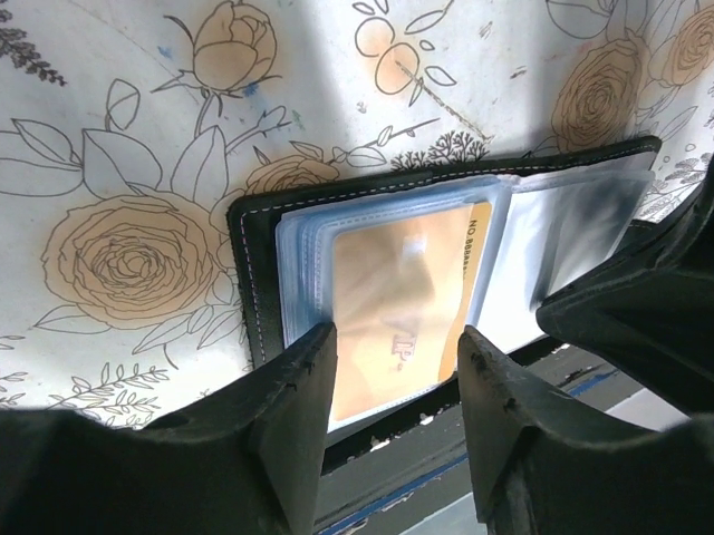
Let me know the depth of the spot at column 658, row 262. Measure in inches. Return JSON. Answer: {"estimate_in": 5}
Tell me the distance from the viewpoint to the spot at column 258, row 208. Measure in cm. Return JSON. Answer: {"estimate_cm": 13}
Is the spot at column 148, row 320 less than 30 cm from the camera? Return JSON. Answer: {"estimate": true}
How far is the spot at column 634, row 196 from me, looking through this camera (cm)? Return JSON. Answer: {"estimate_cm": 18}
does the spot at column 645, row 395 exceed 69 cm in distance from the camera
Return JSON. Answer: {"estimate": false}
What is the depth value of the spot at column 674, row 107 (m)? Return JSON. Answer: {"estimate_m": 0.17}
